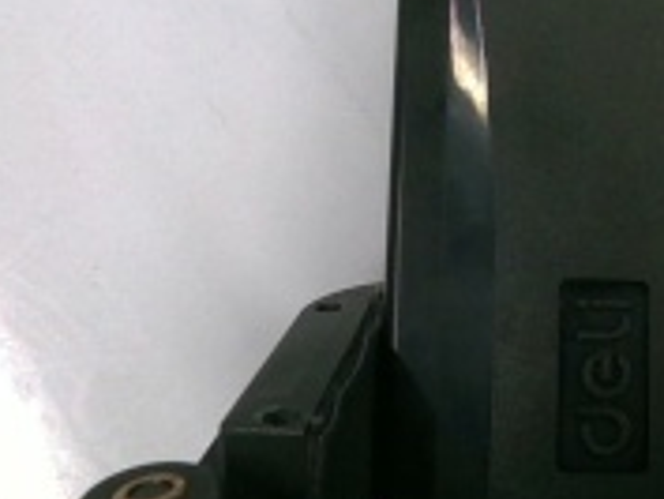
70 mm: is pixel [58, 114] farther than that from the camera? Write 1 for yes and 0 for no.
1
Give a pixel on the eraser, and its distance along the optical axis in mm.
[605, 118], 77 mm
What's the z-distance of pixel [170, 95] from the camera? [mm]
Roughly 130 mm
